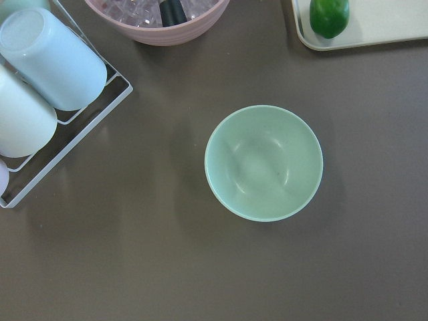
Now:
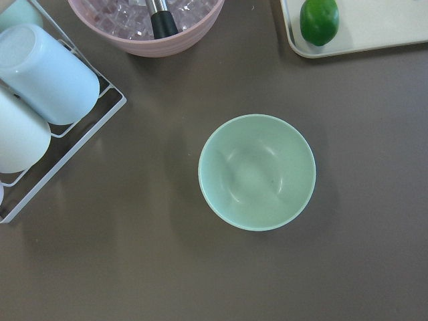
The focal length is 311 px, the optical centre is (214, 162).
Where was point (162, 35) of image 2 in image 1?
[171, 23]
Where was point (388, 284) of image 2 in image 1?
[392, 279]
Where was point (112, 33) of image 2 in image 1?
[119, 20]
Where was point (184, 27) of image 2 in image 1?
[192, 16]
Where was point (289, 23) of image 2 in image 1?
[299, 15]
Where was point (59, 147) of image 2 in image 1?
[65, 134]
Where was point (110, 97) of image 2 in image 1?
[116, 85]
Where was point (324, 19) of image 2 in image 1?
[334, 11]
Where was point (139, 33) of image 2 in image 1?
[147, 21]
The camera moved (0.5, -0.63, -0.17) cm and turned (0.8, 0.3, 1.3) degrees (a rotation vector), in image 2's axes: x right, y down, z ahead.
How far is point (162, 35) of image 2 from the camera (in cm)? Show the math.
Match in image 1: (171, 23)
Lens distortion: small
Corrected for the turn = (171, 23) rotated by (-0.8, -0.3, -1.3) degrees = (167, 29)
Shift in y = 29 - 35 = -6 px, too small to triangulate
Estimated depth ≈ 35.4 cm
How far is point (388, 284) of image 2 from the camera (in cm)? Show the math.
Match in image 1: (392, 279)
Lens distortion: small
Corrected for the turn = (392, 279) rotated by (-0.8, -0.3, -1.3) degrees = (393, 280)
Shift in x = 393 - 388 = 5 px, too small to triangulate
Estimated depth ≈ 38.4 cm
